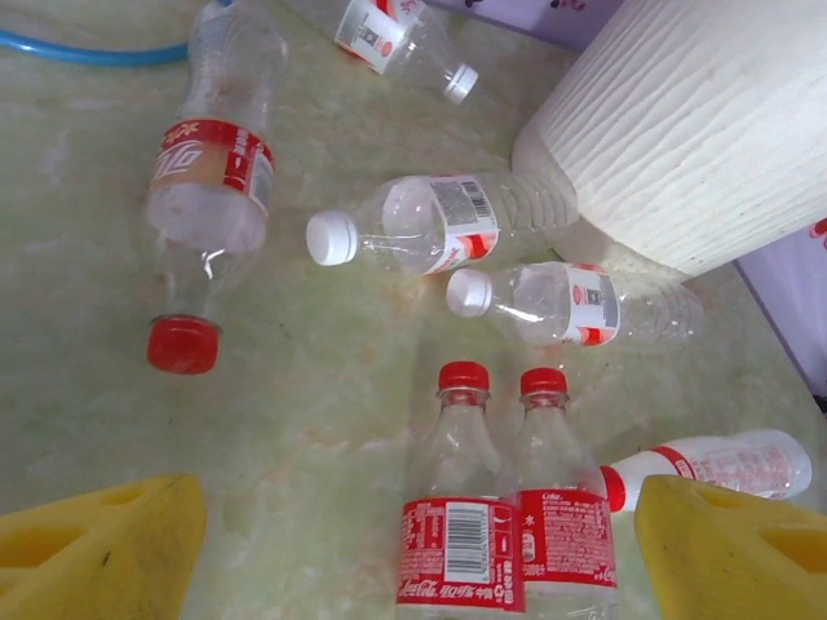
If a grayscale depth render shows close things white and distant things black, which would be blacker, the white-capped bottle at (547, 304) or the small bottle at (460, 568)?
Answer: the white-capped bottle
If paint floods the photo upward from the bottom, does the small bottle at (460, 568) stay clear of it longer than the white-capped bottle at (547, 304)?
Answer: no
